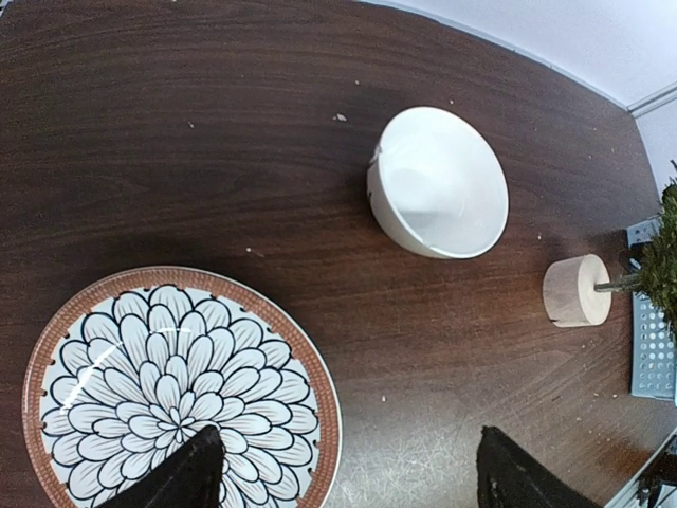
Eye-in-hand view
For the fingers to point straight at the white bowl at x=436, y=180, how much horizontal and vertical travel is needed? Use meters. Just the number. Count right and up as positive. (+0.072, +0.032)
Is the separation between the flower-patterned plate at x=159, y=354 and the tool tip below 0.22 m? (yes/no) yes
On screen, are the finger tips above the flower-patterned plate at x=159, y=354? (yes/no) no
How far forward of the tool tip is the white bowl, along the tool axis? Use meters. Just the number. 0.235
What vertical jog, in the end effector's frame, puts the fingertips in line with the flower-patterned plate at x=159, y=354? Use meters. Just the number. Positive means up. -0.050
